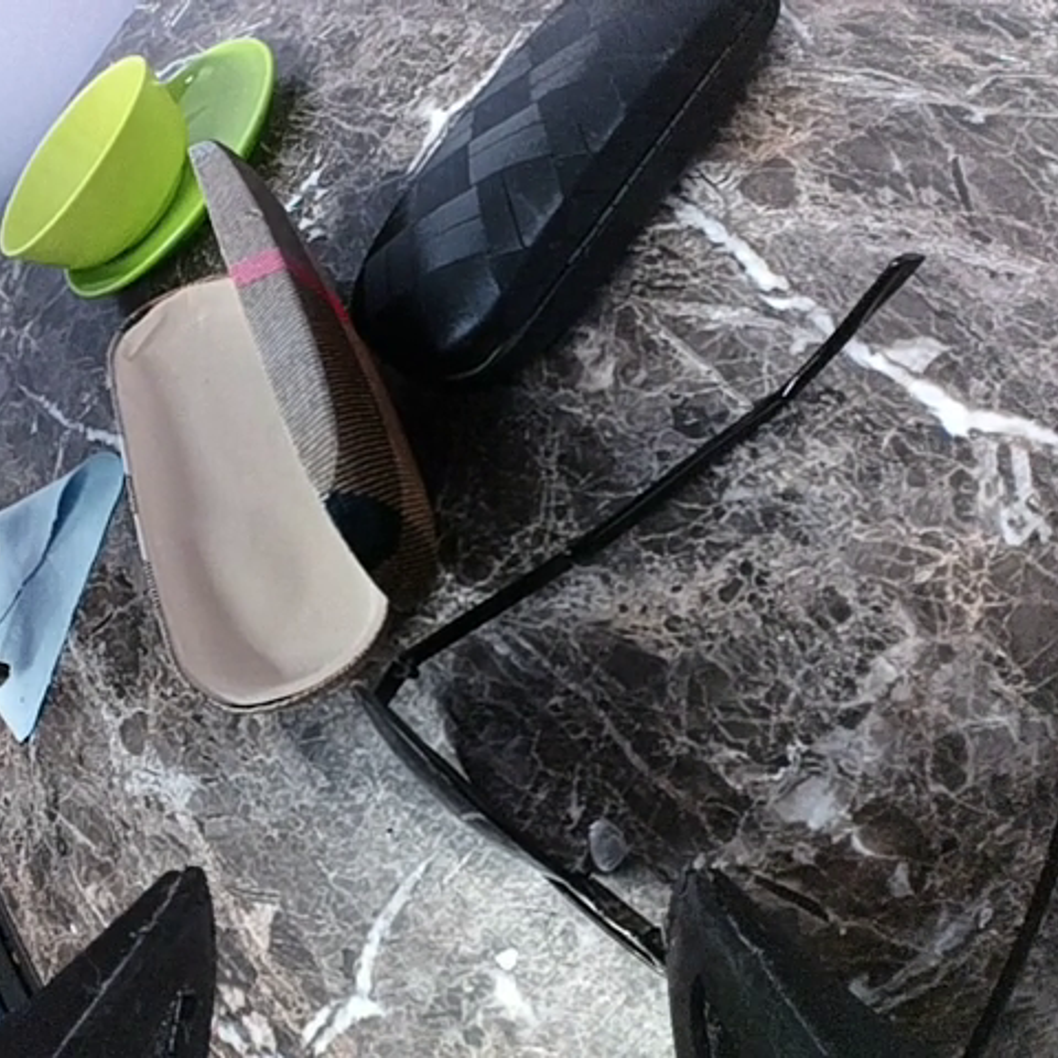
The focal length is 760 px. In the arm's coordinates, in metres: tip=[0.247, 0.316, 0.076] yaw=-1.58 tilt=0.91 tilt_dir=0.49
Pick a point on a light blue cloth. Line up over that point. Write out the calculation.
Light blue cloth: at (9, 607)
Going straight down, the gripper lands at: (604, 862)
Gap right in the picture ≈ -0.279 m
Gap up in the picture ≈ 0.086 m
Picture right, in the arm's axes = (cos(yaw), sin(yaw)) = (cos(-1.58), sin(-1.58)) = (-0.009, -1.000)
Picture up, in the arm's axes = (-sin(yaw), cos(yaw)) = (1.000, -0.009)
Move = gap right * picture right + gap up * picture up = -0.279 * (-0.009, -1.000) + 0.086 * (1.000, -0.009) = (0.089, 0.278) m
New position = tip + move = (0.247, 0.316) + (0.089, 0.278) = (0.336, 0.594) m
Distance to move = sqrt(0.089^2 + 0.278^2) = 0.292 m
Lined up to begin with (within 0.02 m)? 0.292 >= 0.02, so no
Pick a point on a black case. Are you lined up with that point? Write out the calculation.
Black case: at (558, 164)
Going straight down, the gripper lands at: (604, 862)
Gap right in the picture ≈ 0.014 m (measured in the arm's xy plane; from this camera angle, the point appears left of the landing spot)
Gap up in the picture ≈ 0.149 m
Picture right, in the arm's axes = (cos(yaw), sin(yaw)) = (cos(-1.58), sin(-1.58)) = (-0.009, -1.000)
Picture up, in the arm's axes = (-sin(yaw), cos(yaw)) = (1.000, -0.009)
Move = gap right * picture right + gap up * picture up = 0.014 * (-0.009, -1.000) + 0.149 * (1.000, -0.009) = (0.149, -0.015) m
New position = tip + move = (0.247, 0.316) + (0.149, -0.015) = (0.396, 0.301) m
Distance to move = sqrt(0.149^2 + (-0.015)^2) = 0.150 m
Lined up (within 0.02 m)? 0.150 >= 0.02, so no
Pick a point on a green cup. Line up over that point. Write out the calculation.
Green cup: at (98, 181)
Going straight down, the gripper lands at: (604, 862)
Gap right in the picture ≈ -0.176 m
Gap up in the picture ≈ 0.243 m
Picture right, in the arm's axes = (cos(yaw), sin(yaw)) = (cos(-1.58), sin(-1.58)) = (-0.009, -1.000)
Picture up, in the arm's axes = (-sin(yaw), cos(yaw)) = (1.000, -0.009)
Move = gap right * picture right + gap up * picture up = -0.176 * (-0.009, -1.000) + 0.243 * (1.000, -0.009) = (0.245, 0.174) m
New position = tip + move = (0.247, 0.316) + (0.245, 0.174) = (0.492, 0.490) m
Distance to move = sqrt(0.245^2 + 0.174^2) = 0.301 m
Lined up to begin with (within 0.02 m)? 0.301 >= 0.02, so no
